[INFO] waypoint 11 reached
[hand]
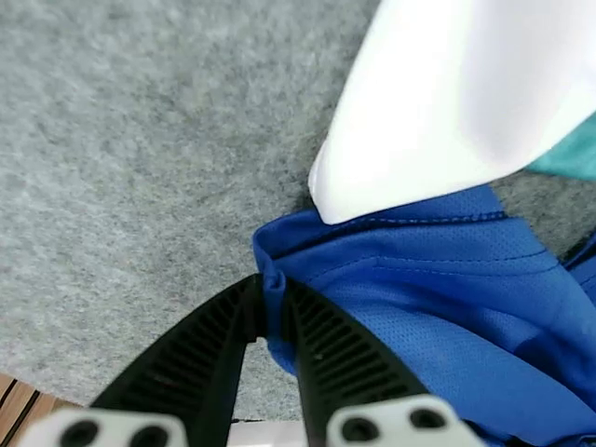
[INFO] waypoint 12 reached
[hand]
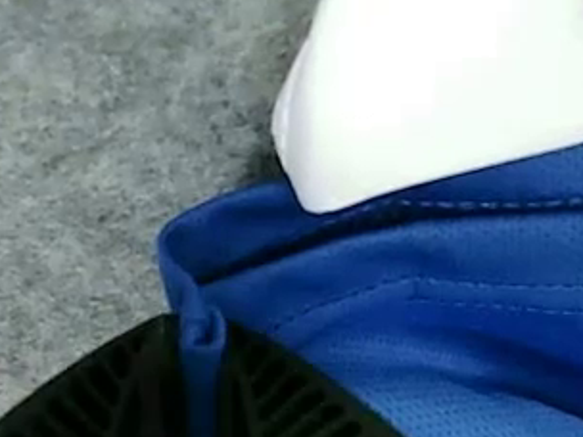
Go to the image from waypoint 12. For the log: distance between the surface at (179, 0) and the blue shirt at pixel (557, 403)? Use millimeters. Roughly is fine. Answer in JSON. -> {"answer_mm": 96}
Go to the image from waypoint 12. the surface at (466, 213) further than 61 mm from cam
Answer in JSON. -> {"answer": true}
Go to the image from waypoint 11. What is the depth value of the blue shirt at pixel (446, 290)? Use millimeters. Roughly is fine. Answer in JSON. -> {"answer_mm": 148}
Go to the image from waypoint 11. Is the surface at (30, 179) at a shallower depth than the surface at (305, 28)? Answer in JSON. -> {"answer": false}
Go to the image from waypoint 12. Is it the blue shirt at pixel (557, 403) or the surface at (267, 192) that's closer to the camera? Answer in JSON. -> {"answer": "surface at (267, 192)"}
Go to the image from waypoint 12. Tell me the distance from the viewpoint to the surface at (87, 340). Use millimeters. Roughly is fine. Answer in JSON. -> {"answer_mm": 165}
